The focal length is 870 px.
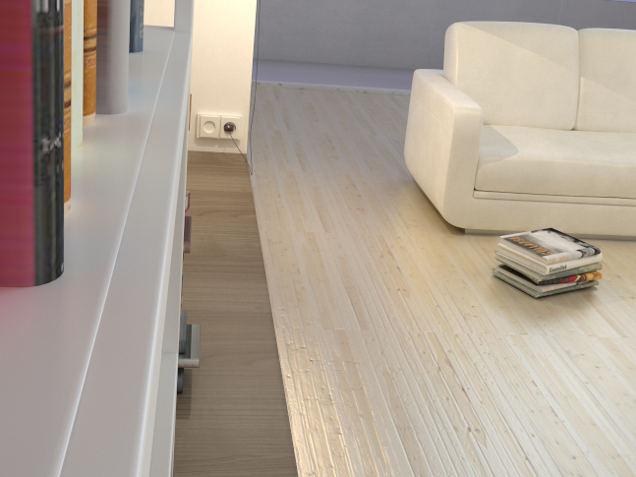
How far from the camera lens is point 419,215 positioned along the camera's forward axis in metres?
3.99

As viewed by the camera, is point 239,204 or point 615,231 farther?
point 615,231

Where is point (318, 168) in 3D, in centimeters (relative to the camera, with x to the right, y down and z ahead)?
(0, -37, 459)

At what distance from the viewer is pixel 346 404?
2.40 metres

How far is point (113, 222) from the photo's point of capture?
0.44 metres

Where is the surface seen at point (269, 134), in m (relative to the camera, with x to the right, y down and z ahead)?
(-0.29, -0.63, 5.20)

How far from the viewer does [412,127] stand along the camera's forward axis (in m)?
4.29

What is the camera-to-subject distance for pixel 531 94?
13.7ft

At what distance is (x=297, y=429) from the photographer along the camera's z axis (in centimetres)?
227

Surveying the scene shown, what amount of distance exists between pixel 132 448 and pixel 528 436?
221cm

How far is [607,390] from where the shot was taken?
8.56ft

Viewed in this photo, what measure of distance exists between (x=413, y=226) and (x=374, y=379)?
140 cm

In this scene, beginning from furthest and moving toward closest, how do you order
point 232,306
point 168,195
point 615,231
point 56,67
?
point 615,231, point 232,306, point 168,195, point 56,67

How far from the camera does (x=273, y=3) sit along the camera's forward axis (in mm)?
7483

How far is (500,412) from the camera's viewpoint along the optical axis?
2438 mm

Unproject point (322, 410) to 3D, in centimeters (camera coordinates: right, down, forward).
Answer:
(1, 46, 236)

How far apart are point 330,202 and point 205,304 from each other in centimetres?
163

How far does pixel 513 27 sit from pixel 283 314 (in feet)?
6.87

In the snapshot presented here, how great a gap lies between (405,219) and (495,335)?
3.69 ft

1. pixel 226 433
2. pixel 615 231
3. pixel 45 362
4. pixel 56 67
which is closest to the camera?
pixel 45 362

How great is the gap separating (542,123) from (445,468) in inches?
96.8

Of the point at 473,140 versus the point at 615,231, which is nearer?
the point at 473,140
